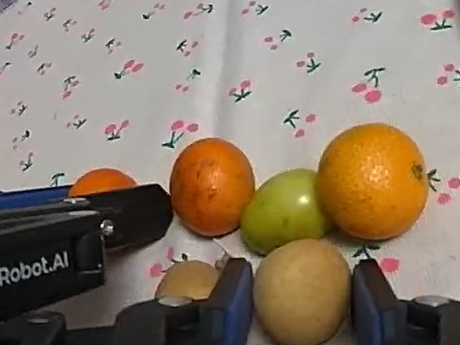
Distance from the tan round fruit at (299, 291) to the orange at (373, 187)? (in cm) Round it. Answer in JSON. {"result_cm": 4}
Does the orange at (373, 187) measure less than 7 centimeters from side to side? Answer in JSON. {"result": true}
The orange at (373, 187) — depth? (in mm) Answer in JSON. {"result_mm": 166}
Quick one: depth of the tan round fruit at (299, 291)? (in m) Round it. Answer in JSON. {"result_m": 0.15}
